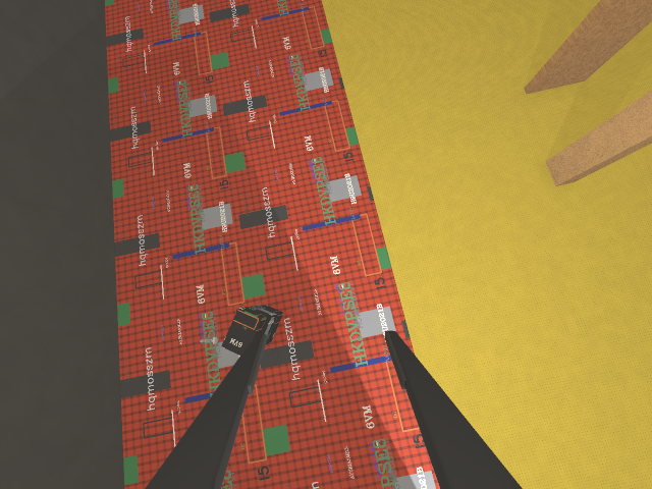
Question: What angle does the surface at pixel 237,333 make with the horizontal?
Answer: 0°

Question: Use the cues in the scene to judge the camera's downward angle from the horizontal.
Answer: 78°

